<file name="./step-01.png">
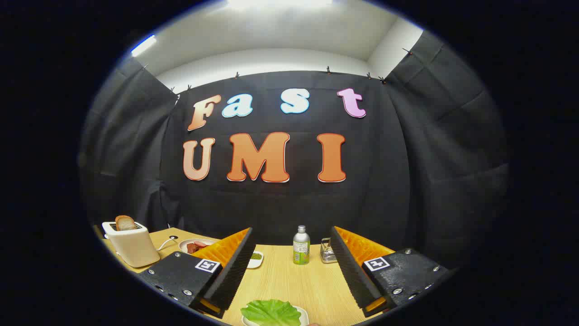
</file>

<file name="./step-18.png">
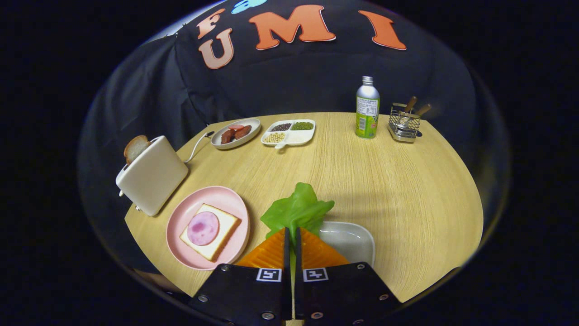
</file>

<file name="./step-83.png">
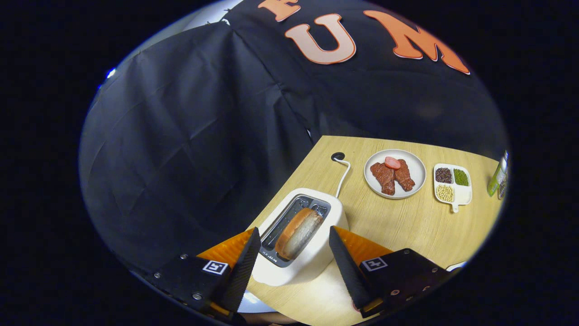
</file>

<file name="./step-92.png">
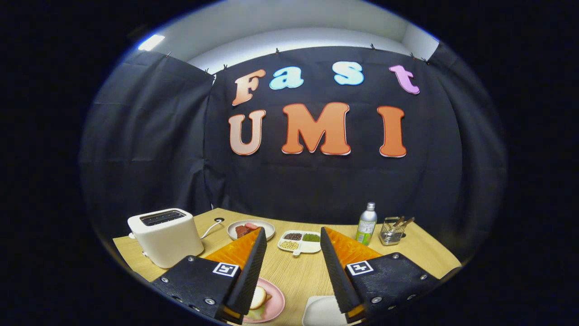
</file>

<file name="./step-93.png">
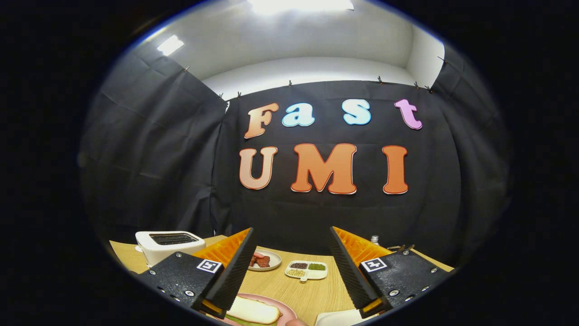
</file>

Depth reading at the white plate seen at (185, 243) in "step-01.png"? roughly 46.6 centimetres
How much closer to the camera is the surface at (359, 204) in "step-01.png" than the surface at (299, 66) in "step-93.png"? 55.4 centimetres
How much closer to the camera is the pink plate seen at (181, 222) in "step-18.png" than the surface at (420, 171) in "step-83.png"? 10.0 centimetres
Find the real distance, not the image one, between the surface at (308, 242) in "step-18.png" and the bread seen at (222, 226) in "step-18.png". roughly 17.4 centimetres
